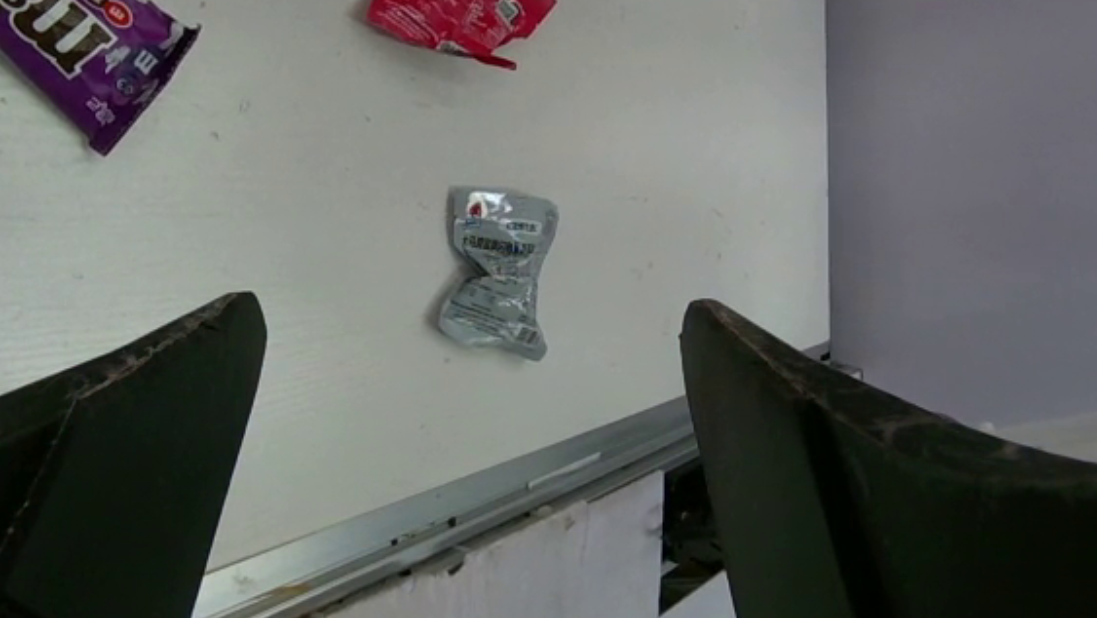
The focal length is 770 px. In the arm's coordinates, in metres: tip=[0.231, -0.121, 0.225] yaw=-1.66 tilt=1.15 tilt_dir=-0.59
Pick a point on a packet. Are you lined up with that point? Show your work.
Packet: at (499, 229)
Going straight down, the gripper lands at: (88, 288)
Gap right in the picture ≈ 0.210 m
Gap up in the picture ≈ 0.029 m
Picture right, in the arm's axes = (cos(yaw), sin(yaw)) = (cos(-1.66), sin(-1.66)) = (-0.089, -0.996)
Picture up, in the arm's axes = (-sin(yaw), cos(yaw)) = (0.996, -0.089)
Move = gap right × picture right + gap up × picture up = 0.210 × (-0.089, -0.996) + 0.029 × (0.996, -0.089) = (0.010, -0.212) m
New position = tip + move = (0.231, -0.121) + (0.010, -0.212) = (0.241, -0.333) m
Length of the move = √(0.010² + (-0.212)²) = 0.212 m
Lined up (within 0.02 m)? 0.212 ≥ 0.02, so no
